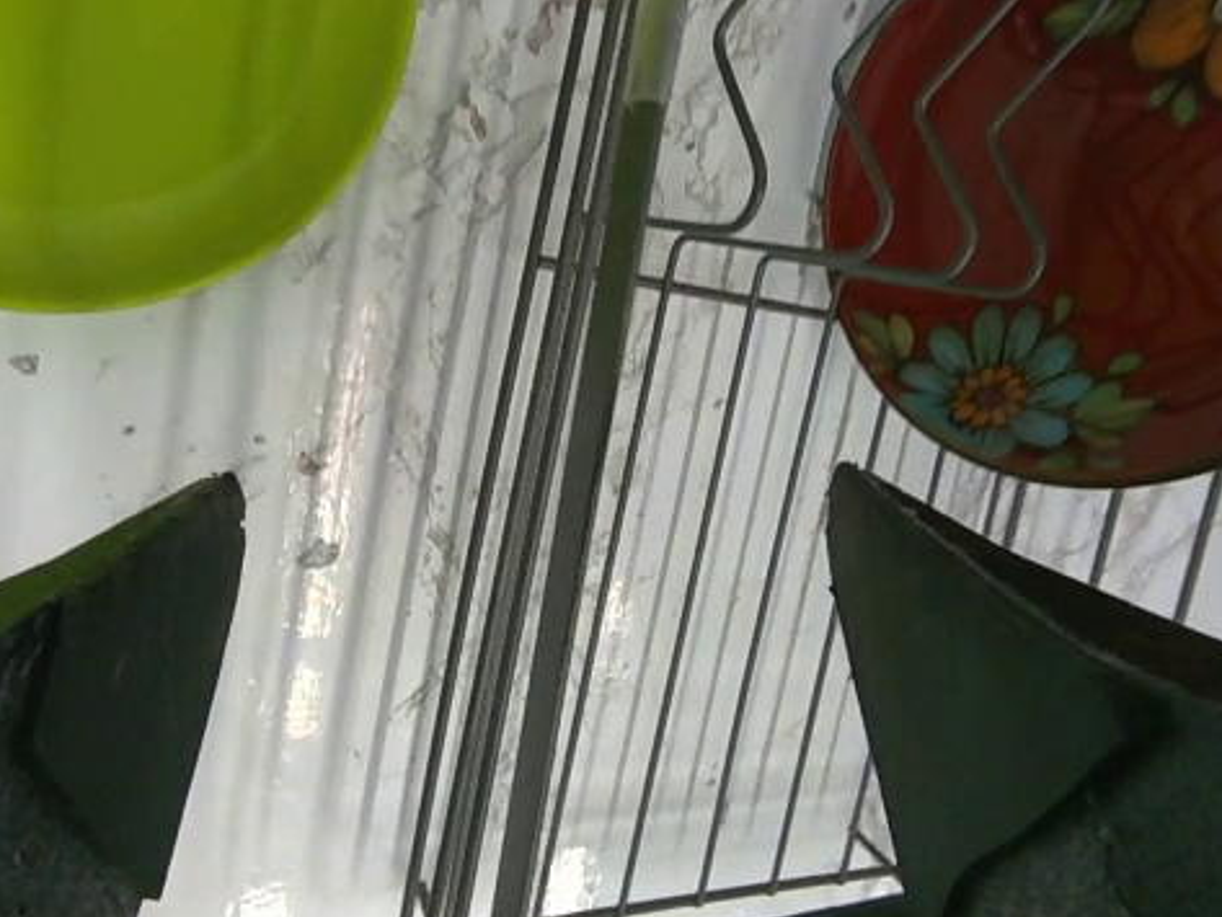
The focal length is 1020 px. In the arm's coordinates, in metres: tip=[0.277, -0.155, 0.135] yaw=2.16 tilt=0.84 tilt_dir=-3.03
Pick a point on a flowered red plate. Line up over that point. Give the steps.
Flowered red plate: pixel (1181, 156)
Spot straight below the gripper: (318, 379)
Error right in the picture ≈ 0.175 m
Error up in the picture ≈ 0.054 m
Picture right, in the arm's axes = (cos(yaw), sin(yaw)) = (cos(2.16), sin(2.16)) = (-0.556, 0.831)
Picture up, in the arm's axes = (-sin(yaw), cos(yaw)) = (-0.831, -0.556)
Move = error right × picture right + error up × picture up = 0.175 × (-0.556, 0.831) + 0.054 × (-0.831, -0.556) = (-0.142, 0.115) m
New position = tip + move = (0.277, -0.155) + (-0.142, 0.115) = (0.135, -0.040) m
Length of the move = √((-0.142)² + 0.115²) = 0.183 m
Already lined up (within 0.02 m)? 0.183 ≥ 0.02, so no
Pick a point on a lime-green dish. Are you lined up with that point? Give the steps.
Lime-green dish: pixel (60, 14)
Spot straight below the gripper: (318, 379)
Error right in the picture ≈ -0.054 m
Error up in the picture ≈ 0.084 m
Picture right, in the arm's axes = (cos(yaw), sin(yaw)) = (cos(2.16), sin(2.16)) = (-0.556, 0.831)
Picture up, in the arm's axes = (-sin(yaw), cos(yaw)) = (-0.831, -0.556)
Move = error right × picture right + error up × picture up = -0.054 × (-0.556, 0.831) + 0.084 × (-0.831, -0.556) = (-0.040, -0.092) m
New position = tip + move = (0.277, -0.155) + (-0.040, -0.092) = (0.237, -0.247) m
Length of the move = √((-0.040)² + (-0.092)²) = 0.100 m
Lined up (within 0.02 m)? 0.100 ≥ 0.02, so no
